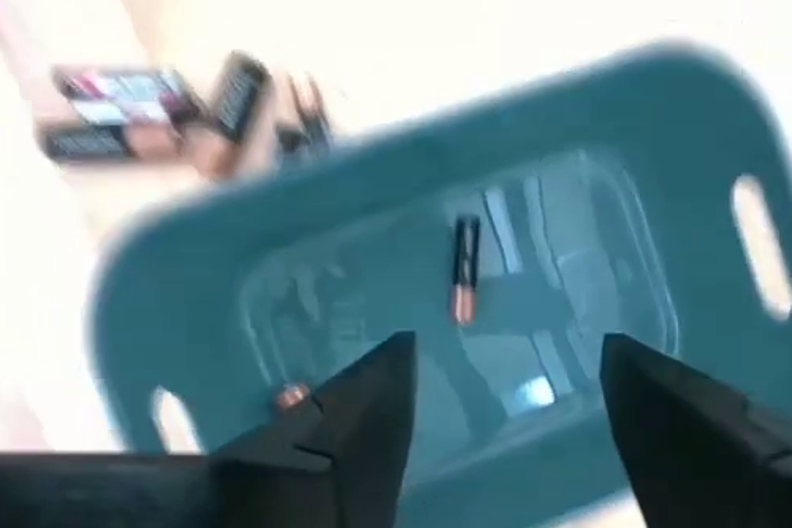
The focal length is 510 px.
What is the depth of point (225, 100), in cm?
21.0
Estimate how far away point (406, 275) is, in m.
0.218
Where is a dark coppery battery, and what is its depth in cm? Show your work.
Position in the image: (463, 267)
Endpoints: (463, 325), (467, 216)
Size in pixels = sqrt((467 - 463)^2 + (325 - 216)^2) = 109 px
True size: about 4.6 cm
Depth = focal length * true size / size in pixels = 510 * 4.6 / 109 = 21.5 cm
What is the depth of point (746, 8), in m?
0.232
